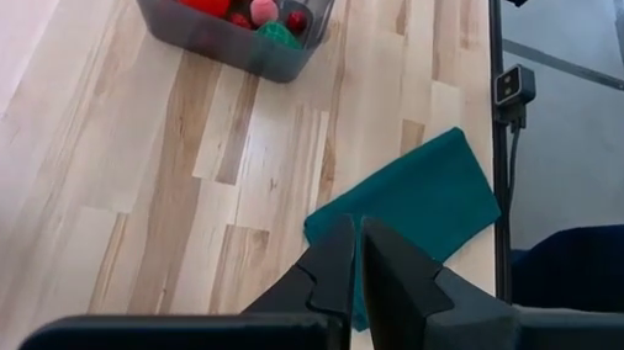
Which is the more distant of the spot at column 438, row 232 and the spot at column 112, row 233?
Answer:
The spot at column 438, row 232
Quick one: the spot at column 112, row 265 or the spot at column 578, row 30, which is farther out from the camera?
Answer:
The spot at column 578, row 30
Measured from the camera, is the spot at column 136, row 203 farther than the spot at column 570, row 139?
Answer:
Nope
